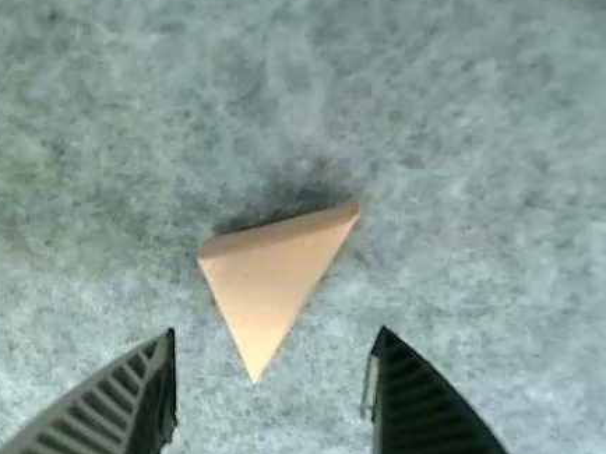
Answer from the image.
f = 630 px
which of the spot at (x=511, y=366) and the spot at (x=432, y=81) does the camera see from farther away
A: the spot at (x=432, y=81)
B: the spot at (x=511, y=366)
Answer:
B
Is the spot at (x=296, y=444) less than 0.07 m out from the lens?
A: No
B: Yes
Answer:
A
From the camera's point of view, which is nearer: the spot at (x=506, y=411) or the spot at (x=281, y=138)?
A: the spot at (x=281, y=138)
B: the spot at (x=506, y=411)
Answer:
A
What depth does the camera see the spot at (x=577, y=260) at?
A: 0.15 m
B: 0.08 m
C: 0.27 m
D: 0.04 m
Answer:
A
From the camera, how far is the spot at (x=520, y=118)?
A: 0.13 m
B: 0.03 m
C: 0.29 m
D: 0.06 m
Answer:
A
